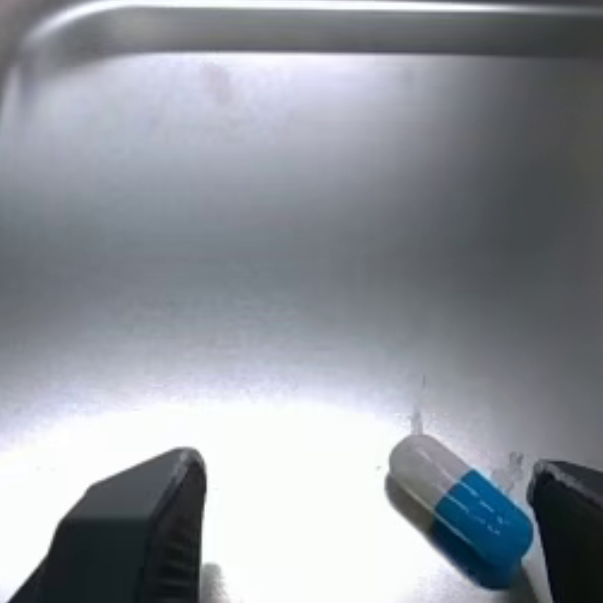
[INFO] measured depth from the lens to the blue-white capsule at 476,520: 10.5 cm
